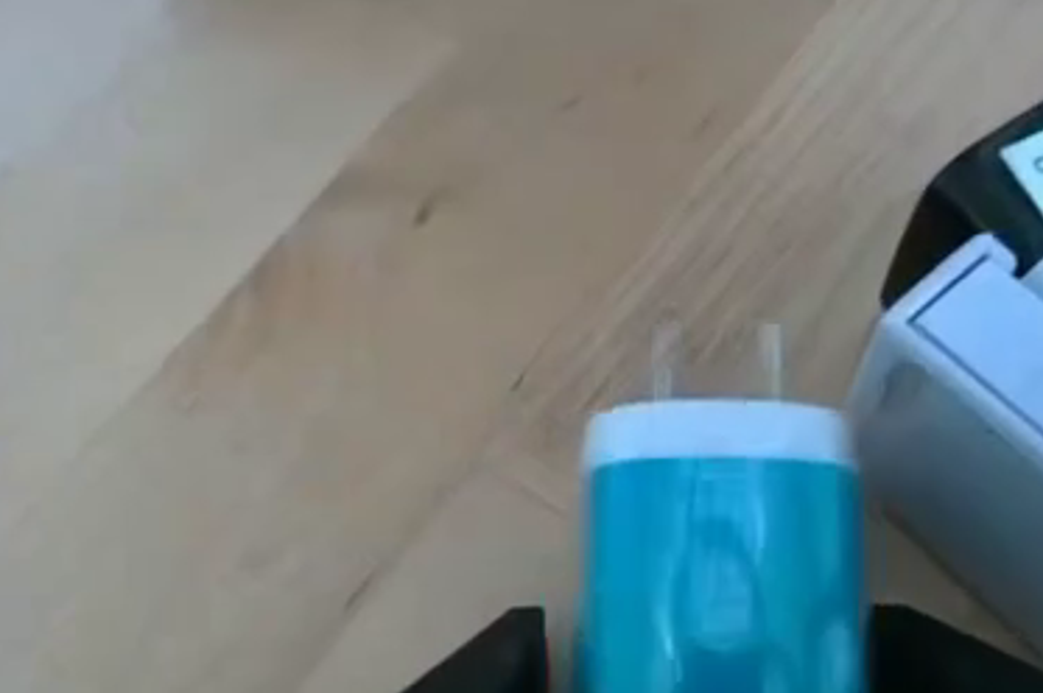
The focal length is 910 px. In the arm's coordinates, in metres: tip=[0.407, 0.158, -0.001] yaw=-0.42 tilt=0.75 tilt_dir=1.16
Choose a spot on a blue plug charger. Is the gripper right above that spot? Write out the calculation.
Blue plug charger: pixel (717, 596)
Where the gripper would land: (703, 637)
Gap right in the picture: about -0.001 m
Gap up in the picture: about -0.002 m
Picture right, in the arm's axes = (cos(yaw), sin(yaw)) = (cos(-0.42), sin(-0.42)) = (0.913, -0.408)
Picture up, in the arm's axes = (-sin(yaw), cos(yaw)) = (0.408, 0.913)
Move = gap right * picture right + gap up * picture up = -0.001 * (0.913, -0.408) + (-0.002) * (0.408, 0.913) = (-0.002, -0.001) m
New position = tip + move = (0.407, 0.158) + (-0.002, -0.001) = (0.405, 0.157) m
Length of the move = sqrt((-0.002)^2 + (-0.001)^2) = 0.002 m
Lined up (within 0.02 m)? 0.002 < 0.02, so yes
